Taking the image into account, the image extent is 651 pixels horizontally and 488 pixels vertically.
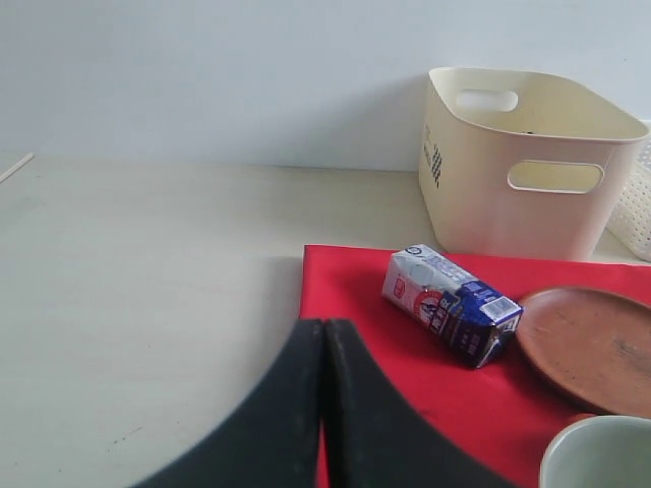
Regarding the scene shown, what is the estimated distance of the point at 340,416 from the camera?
0.079 metres

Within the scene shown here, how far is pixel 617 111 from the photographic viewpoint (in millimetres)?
519

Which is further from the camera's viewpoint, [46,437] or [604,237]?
[604,237]

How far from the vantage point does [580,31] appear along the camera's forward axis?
605 mm

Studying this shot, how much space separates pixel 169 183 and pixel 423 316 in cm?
39.1

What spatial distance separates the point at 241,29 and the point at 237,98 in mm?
85

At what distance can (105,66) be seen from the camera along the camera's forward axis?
0.630 meters

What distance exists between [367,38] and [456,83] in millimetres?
126

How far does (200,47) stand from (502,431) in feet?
1.724

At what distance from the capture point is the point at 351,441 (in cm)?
6.9

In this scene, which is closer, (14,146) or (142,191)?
(142,191)

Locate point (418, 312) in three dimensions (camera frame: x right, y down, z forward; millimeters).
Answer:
(76, 73, 399)

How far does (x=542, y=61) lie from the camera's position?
62.5 cm

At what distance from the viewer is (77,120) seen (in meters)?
0.669

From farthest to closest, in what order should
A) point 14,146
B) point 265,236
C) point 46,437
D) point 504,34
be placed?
1. point 14,146
2. point 504,34
3. point 265,236
4. point 46,437

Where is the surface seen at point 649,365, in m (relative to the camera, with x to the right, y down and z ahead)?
(0.240, 0.106, 0.373)

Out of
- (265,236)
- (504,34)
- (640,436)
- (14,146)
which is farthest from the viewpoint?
(14,146)

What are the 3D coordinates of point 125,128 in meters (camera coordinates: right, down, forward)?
(-0.265, -0.124, 0.675)

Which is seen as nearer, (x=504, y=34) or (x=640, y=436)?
(x=640, y=436)

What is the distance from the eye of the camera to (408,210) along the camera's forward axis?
2.021 ft

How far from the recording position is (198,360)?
388mm

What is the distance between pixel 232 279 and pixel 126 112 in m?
0.321

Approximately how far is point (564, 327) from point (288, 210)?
0.321m
